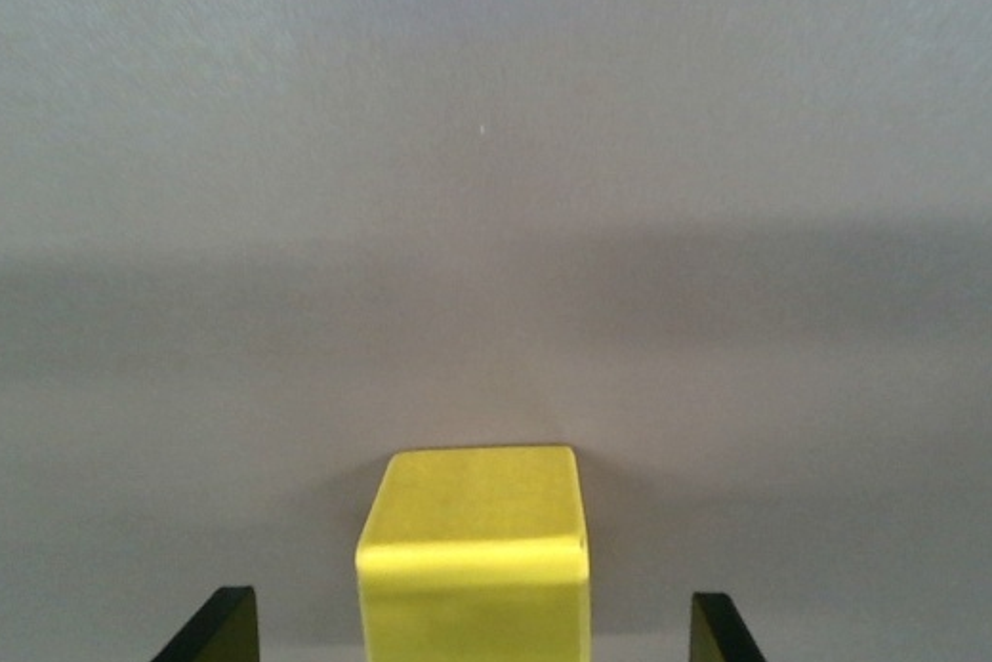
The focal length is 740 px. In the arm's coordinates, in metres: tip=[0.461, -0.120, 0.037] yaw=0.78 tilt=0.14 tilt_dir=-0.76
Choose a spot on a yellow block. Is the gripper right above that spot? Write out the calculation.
Yellow block: pixel (472, 558)
Where the gripper would land: (480, 611)
Error right in the picture: about -0.001 m
Error up in the picture: about 0.015 m
Picture right, in the arm's axes = (cos(yaw), sin(yaw)) = (cos(0.78), sin(0.78)) = (0.711, 0.703)
Picture up, in the arm's axes = (-sin(yaw), cos(yaw)) = (-0.703, 0.711)
Move = error right * picture right + error up * picture up = -0.001 * (0.711, 0.703) + 0.015 * (-0.703, 0.711) = (-0.011, 0.010) m
New position = tip + move = (0.461, -0.120) + (-0.011, 0.010) = (0.450, -0.110) m
Length of the move = sqrt((-0.011)^2 + 0.010^2) = 0.015 m
Lined up (within 0.02 m)? 0.015 < 0.02, so yes
